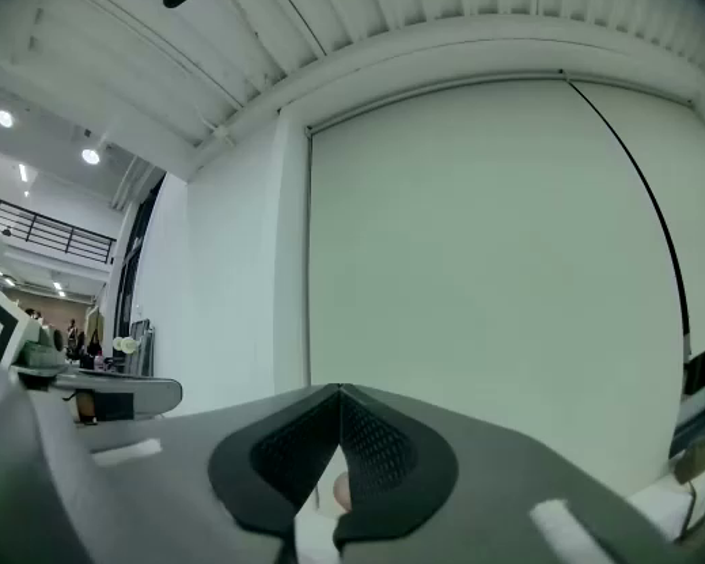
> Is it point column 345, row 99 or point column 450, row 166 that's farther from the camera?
point column 345, row 99
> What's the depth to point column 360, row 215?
approximately 834 millimetres
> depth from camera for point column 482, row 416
approximately 502 millimetres
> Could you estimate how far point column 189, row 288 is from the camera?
approximately 991 millimetres
